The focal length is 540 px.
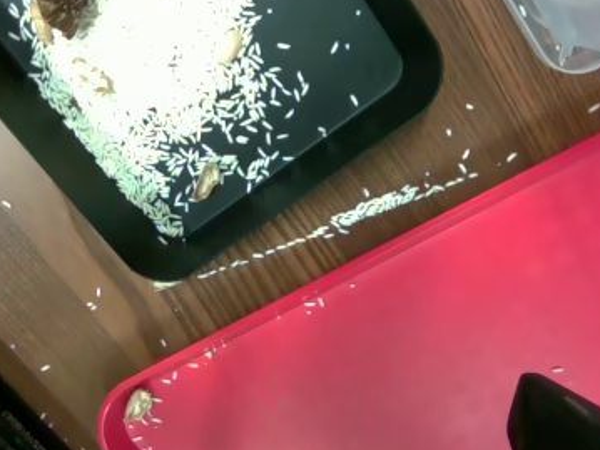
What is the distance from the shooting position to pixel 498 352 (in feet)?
1.13

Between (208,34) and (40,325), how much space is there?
0.21m

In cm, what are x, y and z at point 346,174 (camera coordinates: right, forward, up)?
(2.5, 30.7, 2.8)

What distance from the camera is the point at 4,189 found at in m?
0.30

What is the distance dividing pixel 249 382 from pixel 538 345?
179 millimetres

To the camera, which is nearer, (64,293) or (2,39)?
(2,39)

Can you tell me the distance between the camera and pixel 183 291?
32.8cm

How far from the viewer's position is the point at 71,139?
28.9 cm

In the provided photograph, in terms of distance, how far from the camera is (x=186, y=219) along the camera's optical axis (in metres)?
0.31

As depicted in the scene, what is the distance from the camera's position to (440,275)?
1.072ft

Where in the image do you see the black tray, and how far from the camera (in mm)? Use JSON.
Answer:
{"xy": [385, 61], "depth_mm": 286}

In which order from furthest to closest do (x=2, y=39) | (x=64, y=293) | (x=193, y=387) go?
(x=193, y=387) → (x=64, y=293) → (x=2, y=39)

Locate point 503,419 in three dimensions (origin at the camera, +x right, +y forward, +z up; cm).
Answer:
(12.9, 36.1, -12.4)

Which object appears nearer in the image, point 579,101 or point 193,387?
point 579,101

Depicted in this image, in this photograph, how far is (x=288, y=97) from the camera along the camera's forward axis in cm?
29.1

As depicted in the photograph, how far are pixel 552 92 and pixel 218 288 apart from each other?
21.5 centimetres

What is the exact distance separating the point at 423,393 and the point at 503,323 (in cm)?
6.6

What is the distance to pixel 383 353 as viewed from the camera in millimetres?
342
